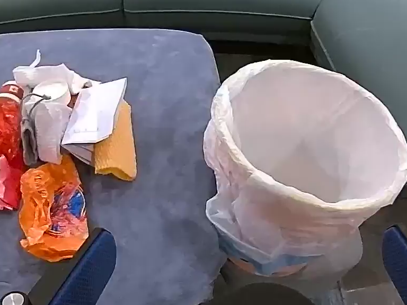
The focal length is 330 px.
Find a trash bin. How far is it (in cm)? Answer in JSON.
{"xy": [307, 165], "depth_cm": 55.0}
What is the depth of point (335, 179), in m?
0.524
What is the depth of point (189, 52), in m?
0.614
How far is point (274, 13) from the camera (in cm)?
110.4
